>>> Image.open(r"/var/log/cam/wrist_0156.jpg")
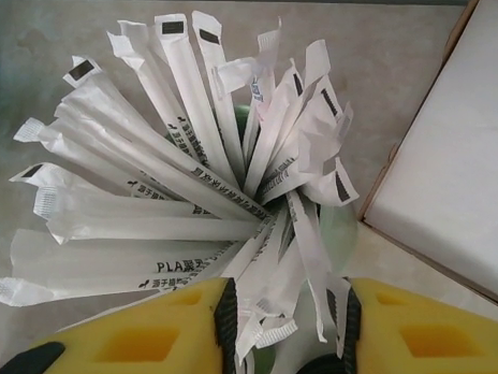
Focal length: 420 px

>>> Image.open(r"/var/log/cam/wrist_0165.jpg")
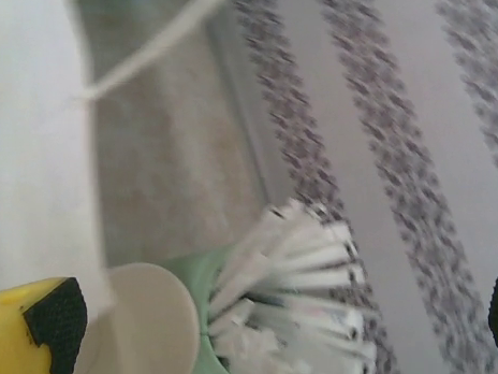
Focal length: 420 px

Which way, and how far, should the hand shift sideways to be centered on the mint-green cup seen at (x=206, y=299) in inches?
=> 2.2 inches left
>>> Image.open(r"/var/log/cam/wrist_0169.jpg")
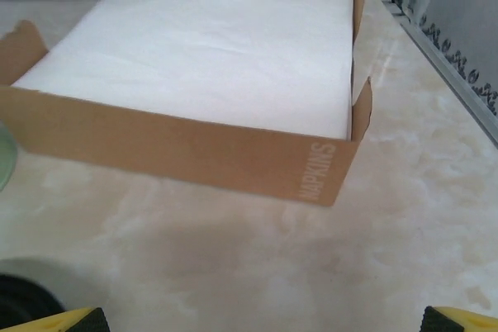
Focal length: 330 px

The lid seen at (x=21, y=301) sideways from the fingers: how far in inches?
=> 4.1 inches left
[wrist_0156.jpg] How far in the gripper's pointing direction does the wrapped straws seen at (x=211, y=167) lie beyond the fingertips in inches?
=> 5.4 inches
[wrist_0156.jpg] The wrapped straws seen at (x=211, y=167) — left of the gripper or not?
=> yes
